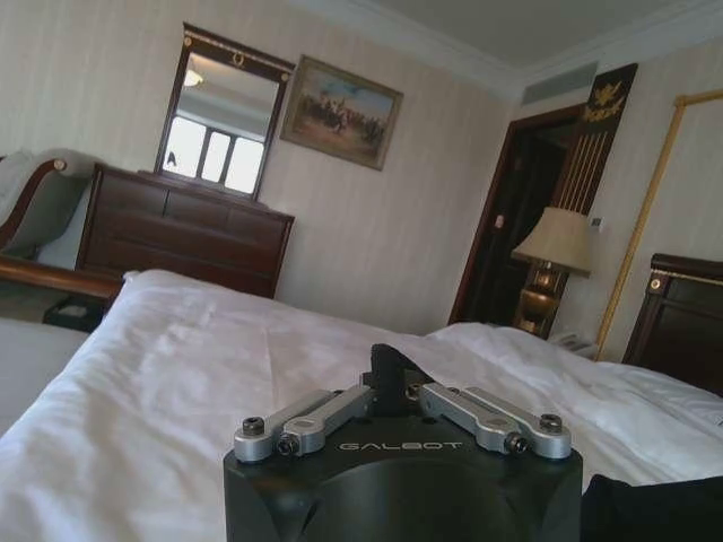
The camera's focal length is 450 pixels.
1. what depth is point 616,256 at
About 93.5 in
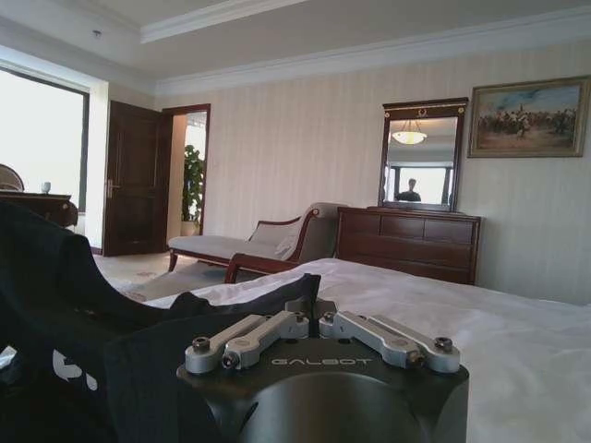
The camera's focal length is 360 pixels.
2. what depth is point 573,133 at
About 108.1 in
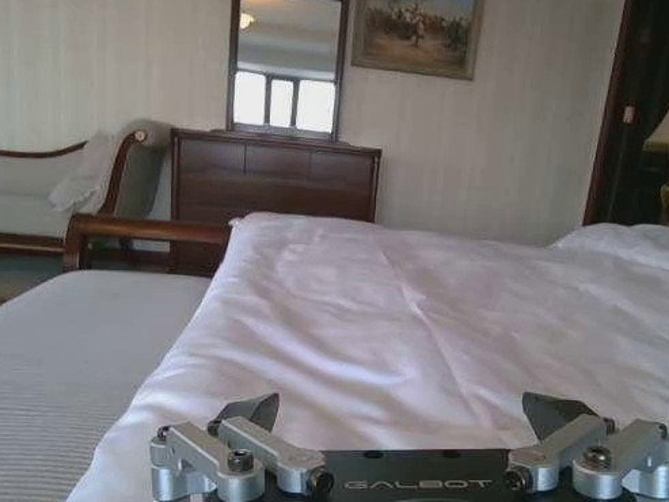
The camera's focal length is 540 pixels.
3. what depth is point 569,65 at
About 139.1 in
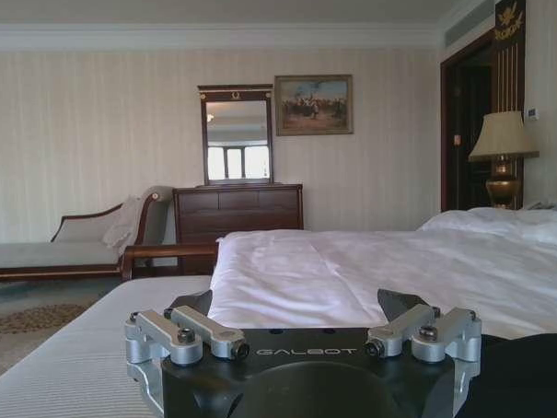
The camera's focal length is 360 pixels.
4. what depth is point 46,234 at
About 142.2 in
